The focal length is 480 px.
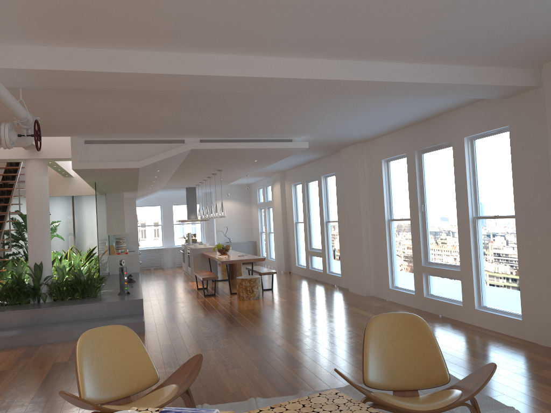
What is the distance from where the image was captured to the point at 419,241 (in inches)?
274

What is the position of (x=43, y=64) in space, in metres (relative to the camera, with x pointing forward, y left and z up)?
(3.47, 1.69, 1.03)

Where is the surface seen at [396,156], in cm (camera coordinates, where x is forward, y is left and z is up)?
(750, -191, 79)

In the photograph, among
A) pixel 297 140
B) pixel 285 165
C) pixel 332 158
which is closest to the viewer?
pixel 297 140

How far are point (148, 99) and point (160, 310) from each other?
4.44m

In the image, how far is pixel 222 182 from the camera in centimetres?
1304

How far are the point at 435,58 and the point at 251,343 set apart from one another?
144 inches

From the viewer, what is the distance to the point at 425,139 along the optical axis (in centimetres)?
670

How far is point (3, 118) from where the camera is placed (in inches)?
205

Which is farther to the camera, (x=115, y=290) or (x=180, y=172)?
(x=180, y=172)

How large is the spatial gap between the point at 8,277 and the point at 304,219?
254 inches

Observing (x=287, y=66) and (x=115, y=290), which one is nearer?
(x=287, y=66)

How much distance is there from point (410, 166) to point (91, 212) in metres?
7.94

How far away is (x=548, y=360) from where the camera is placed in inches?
175

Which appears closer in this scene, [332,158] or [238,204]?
[332,158]

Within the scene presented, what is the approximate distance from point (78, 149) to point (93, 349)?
12.7 feet

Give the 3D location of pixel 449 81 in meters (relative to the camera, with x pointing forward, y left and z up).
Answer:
(4.47, -1.62, 1.17)

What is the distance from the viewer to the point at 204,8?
3.01m

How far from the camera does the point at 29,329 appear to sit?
20.8 feet

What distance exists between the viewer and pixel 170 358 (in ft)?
17.0

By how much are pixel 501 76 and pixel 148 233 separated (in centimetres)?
1360

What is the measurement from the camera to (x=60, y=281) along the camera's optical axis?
25.0 ft

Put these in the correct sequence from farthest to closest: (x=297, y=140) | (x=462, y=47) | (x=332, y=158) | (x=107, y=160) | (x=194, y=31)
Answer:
1. (x=332, y=158)
2. (x=297, y=140)
3. (x=107, y=160)
4. (x=462, y=47)
5. (x=194, y=31)
